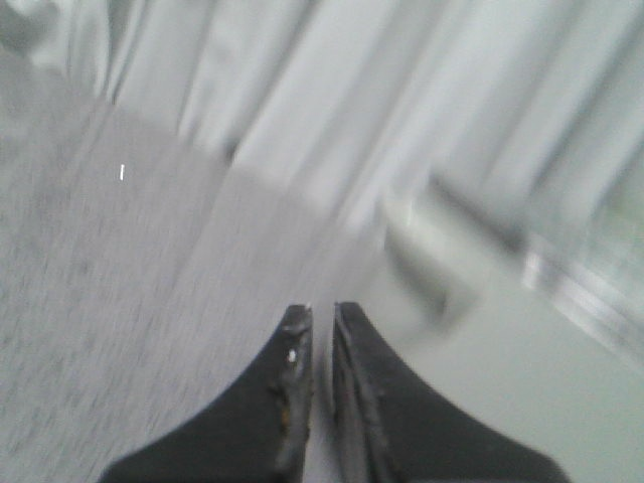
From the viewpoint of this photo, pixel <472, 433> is 6.6 cm away.
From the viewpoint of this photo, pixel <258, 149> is 64.9 cm away.
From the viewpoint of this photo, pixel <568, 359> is 20.8 cm away.
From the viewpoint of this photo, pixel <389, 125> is 68.3 cm away.
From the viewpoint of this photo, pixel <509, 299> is 21.6 cm away.
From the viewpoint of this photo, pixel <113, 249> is 33.2 cm away.
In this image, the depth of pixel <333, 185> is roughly 68.9 cm.
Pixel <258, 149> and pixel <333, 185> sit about 11.6 cm from each other.
